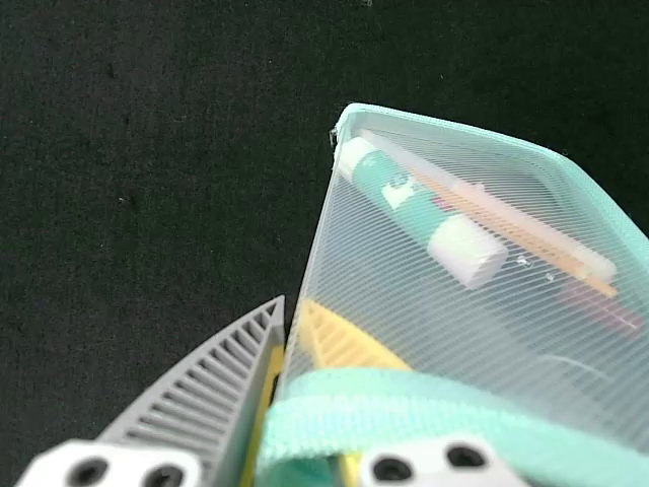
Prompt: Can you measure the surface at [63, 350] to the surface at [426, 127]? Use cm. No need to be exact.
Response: Approximately 23 centimeters.

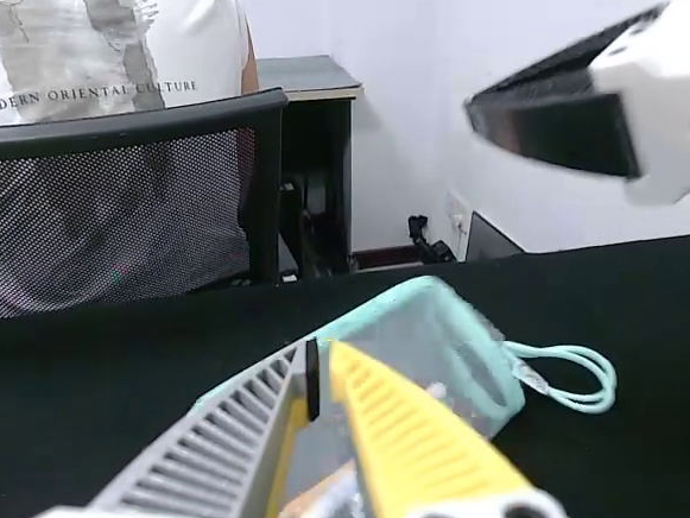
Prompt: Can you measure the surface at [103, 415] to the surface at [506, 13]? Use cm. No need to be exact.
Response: Approximately 131 centimeters.

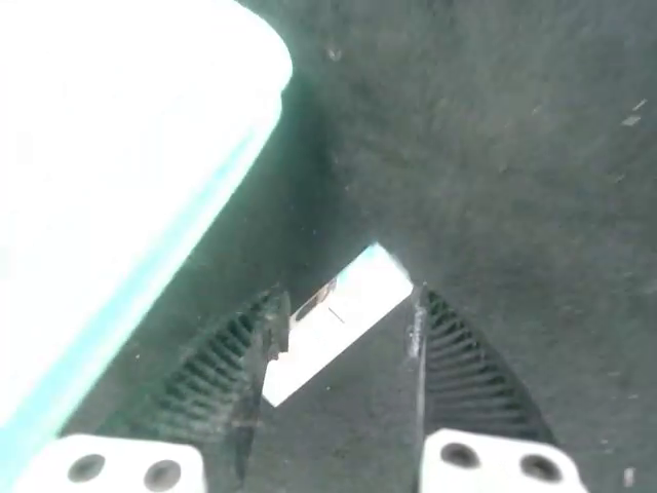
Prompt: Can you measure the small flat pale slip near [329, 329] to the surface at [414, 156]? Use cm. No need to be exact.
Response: Approximately 6 centimeters.

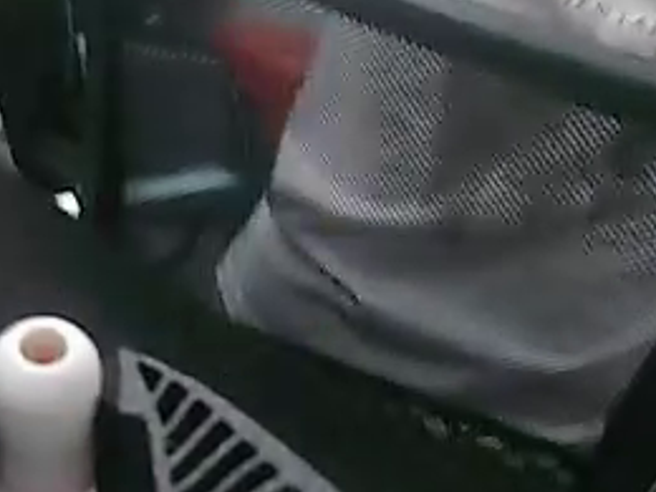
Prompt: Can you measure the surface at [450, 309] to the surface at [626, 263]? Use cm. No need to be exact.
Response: Approximately 9 centimeters.

